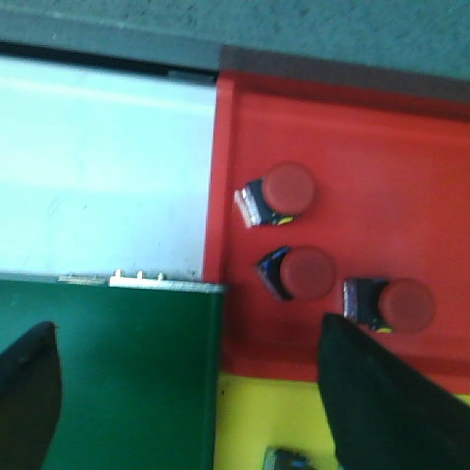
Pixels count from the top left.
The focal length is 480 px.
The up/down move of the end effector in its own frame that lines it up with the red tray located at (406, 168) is 3.1 centimetres down.
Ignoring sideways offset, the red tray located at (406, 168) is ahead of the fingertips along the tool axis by 30.8 centimetres.
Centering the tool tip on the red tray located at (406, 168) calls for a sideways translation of 18.2 centimetres right.
